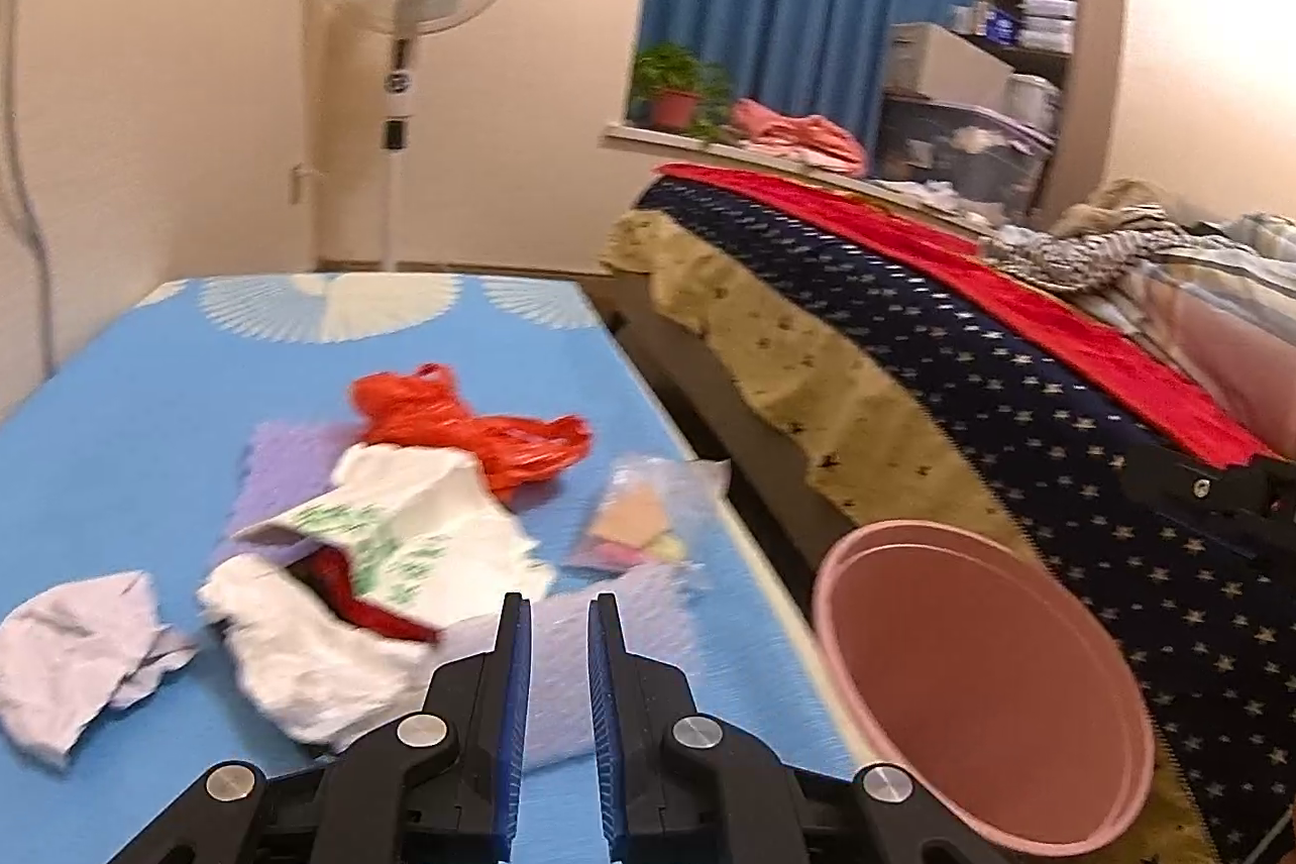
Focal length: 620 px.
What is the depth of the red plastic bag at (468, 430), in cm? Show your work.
Physical size ~ 11.9 cm
Endpoints: (351, 385), (565, 467)
Apparent size = sqrt((565 - 351)**2 + (467 - 385)**2) = 229 px
Distance from the camera = focal length * physical size / apparent size = 620 * 11.9 / 229 = 32.2 cm
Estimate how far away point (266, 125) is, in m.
0.876
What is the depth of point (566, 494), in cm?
34.0
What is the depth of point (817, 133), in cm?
160.4
